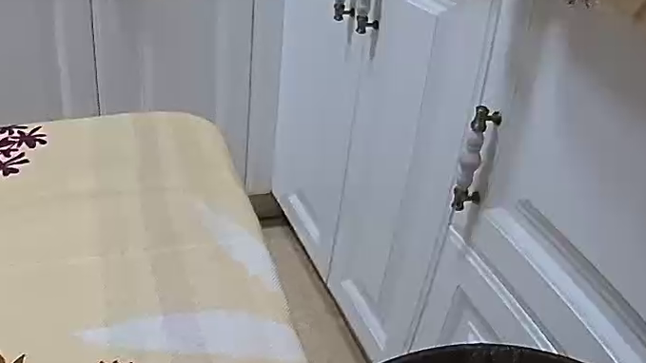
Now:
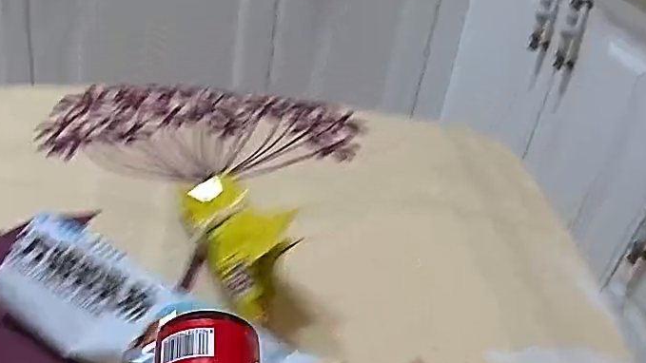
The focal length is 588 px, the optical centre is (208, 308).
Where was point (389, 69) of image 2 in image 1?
[216, 70]
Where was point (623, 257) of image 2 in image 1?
[451, 204]
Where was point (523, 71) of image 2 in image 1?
[337, 43]
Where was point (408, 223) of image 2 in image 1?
[44, 222]
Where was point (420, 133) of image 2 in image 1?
[105, 129]
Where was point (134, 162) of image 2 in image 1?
out of view
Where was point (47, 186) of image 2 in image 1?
out of view
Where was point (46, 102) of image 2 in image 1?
out of view
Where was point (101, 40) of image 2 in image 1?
out of view
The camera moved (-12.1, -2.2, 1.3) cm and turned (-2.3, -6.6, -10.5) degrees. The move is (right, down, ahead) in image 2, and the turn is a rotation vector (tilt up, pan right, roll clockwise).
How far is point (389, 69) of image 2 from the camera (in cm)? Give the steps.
Same point in image 1: (216, 70)
Lens distortion: too large to triangulate
Depth ~ 100.5 cm
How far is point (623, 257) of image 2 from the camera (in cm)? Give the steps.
Same point in image 1: (451, 204)
Lens distortion: too large to triangulate
Depth ~ 55.6 cm
